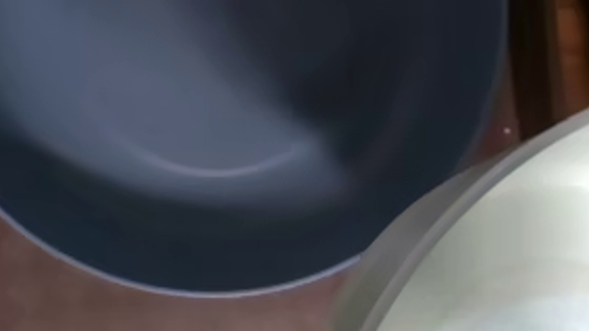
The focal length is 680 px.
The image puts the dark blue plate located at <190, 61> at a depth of 0.27 m.
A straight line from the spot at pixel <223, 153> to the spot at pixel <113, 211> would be 0.05 m long.
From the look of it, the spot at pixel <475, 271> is 0.12 m from the camera.
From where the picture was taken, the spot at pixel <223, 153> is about 0.27 m away.
